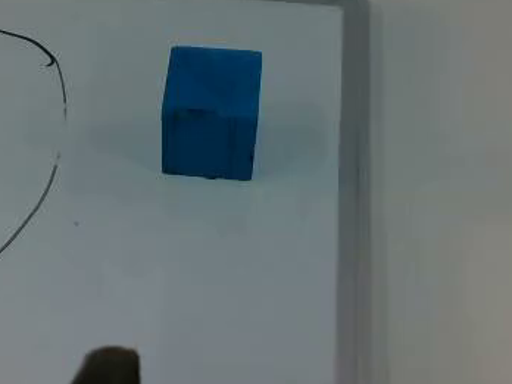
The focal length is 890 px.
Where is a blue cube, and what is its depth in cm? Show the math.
Position in the image: (214, 84)
Opposite edges: (205, 177), (214, 49)
Span in the image = sqrt((214 - 205)^2 + (177 - 49)^2) = 128 px
Physical span ≈ 6.8 cm
Depth = focal length * physical span / span in the image = 890 * 6.8 / 128 = 47.3 cm
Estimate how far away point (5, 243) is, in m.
0.457
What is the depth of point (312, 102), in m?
0.520
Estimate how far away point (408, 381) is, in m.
0.406
